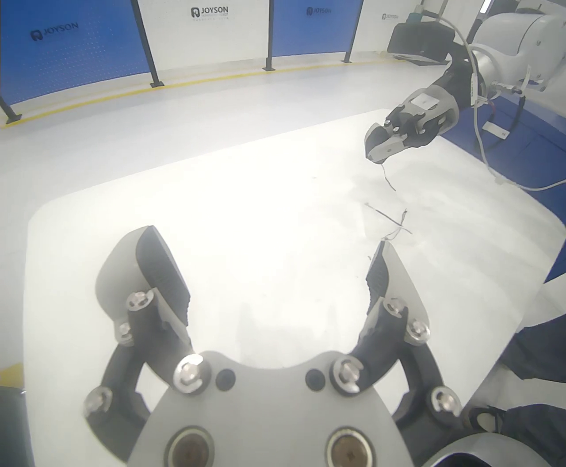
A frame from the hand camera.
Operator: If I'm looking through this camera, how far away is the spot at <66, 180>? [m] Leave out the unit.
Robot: 1.39
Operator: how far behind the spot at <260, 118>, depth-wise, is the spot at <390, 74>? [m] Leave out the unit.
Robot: 1.05
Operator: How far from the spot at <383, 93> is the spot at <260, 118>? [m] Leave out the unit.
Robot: 1.72
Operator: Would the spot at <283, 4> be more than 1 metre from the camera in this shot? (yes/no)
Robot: yes
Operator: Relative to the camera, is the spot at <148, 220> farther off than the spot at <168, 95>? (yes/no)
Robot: no
